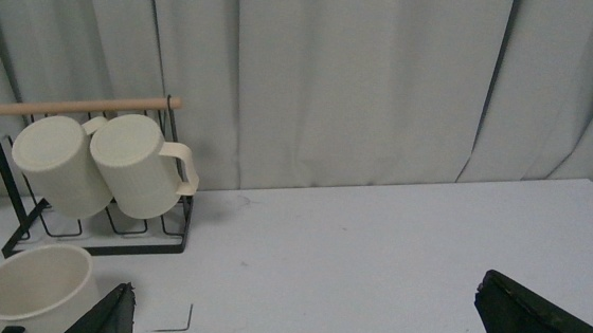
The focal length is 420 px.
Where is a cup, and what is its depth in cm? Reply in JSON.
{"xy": [132, 154], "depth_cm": 42.5}
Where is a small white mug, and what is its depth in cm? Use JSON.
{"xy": [40, 291], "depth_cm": 39.9}
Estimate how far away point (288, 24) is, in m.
0.497
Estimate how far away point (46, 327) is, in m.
0.333
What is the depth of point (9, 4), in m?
0.487
